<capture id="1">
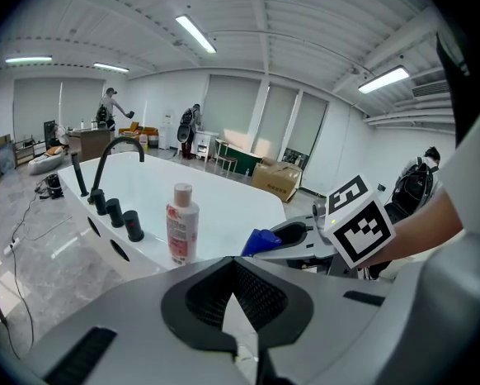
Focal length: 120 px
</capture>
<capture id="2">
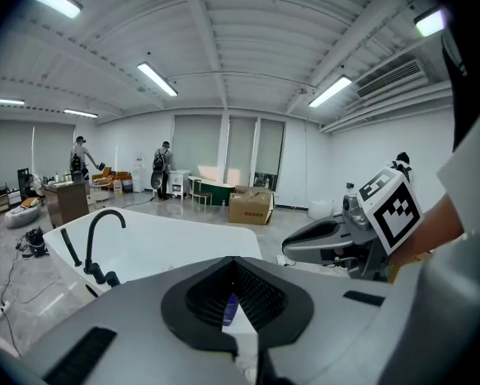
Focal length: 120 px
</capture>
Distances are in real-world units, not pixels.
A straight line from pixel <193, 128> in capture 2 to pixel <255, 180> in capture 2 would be 254 cm long.
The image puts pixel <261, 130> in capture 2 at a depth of 354 cm.
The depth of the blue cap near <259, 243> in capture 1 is 19 cm.
